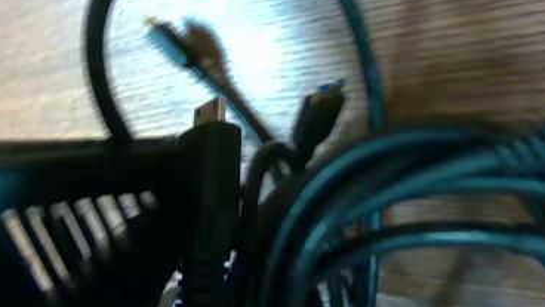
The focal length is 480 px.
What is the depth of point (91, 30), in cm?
11.4
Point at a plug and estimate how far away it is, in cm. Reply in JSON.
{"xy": [320, 110], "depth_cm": 17.0}
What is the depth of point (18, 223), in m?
0.096
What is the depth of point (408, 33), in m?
0.156
